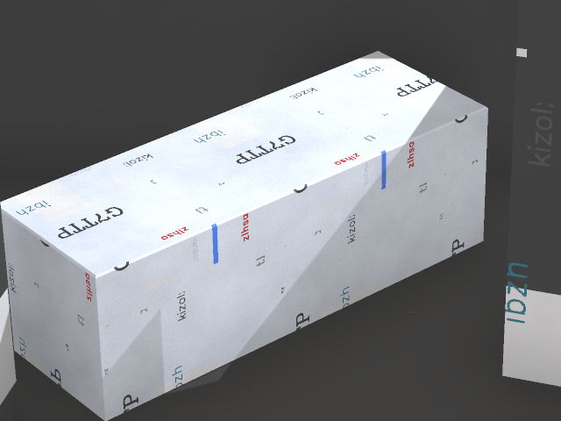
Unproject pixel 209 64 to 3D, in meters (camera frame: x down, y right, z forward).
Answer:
(-0.066, -0.032, 1.016)

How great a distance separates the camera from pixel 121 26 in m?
1.01

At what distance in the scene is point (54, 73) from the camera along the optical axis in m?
1.02

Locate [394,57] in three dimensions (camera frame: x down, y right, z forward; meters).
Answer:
(-0.069, 0.052, 1.013)

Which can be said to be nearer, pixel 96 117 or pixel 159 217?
pixel 159 217

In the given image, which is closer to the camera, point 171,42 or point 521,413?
point 521,413

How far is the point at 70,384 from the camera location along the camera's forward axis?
896mm

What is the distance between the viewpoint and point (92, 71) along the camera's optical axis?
101.8 centimetres

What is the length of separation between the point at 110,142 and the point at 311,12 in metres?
0.12

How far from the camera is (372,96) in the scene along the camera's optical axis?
0.97 metres

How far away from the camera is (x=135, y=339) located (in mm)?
876

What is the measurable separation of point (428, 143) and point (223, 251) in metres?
0.11

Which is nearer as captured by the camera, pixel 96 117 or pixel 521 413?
pixel 521 413

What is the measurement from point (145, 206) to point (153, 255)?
34mm

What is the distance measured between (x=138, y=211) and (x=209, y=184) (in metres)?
0.04

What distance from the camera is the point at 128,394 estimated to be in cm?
88.6

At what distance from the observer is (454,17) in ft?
3.29

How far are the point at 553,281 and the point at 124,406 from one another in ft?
0.58

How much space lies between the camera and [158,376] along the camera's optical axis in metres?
0.89

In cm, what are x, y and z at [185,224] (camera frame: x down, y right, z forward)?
(0.5, -3.8, 88.0)

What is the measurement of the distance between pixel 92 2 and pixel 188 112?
0.229 ft
